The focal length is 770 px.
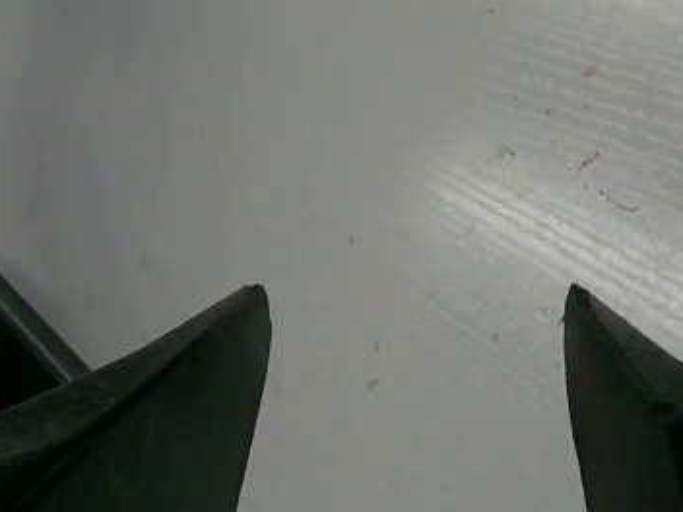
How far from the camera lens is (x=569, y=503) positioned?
0.805ft

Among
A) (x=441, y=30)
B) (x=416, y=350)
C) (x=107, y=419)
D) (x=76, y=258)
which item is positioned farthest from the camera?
(x=76, y=258)

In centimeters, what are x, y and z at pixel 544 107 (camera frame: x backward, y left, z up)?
(-23.8, -6.5, 4.8)

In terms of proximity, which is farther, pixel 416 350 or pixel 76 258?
pixel 76 258

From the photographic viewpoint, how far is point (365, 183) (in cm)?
29.7

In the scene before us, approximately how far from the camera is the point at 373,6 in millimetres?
286

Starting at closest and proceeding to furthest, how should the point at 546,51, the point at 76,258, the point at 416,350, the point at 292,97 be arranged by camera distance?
the point at 546,51, the point at 416,350, the point at 292,97, the point at 76,258

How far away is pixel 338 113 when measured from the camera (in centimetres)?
30.4

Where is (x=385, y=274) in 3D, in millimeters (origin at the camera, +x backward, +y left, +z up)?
(-294, -17, -7)

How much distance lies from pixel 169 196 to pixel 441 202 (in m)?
0.17

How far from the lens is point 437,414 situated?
0.924ft

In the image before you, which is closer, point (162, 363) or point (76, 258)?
point (162, 363)

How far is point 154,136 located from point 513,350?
22.8cm

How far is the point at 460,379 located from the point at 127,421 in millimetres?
197

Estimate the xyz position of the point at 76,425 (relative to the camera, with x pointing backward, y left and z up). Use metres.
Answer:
(-0.087, 0.028, -0.018)

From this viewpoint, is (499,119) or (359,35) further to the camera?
(359,35)

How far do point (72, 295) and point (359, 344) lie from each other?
0.763 feet

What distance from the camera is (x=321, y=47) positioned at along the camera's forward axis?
0.31m

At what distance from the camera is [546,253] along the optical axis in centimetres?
24.3

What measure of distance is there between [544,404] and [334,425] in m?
0.10

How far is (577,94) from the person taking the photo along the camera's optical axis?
229 mm

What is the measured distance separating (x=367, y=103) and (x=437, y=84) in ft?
0.11

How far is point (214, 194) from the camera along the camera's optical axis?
0.37 meters
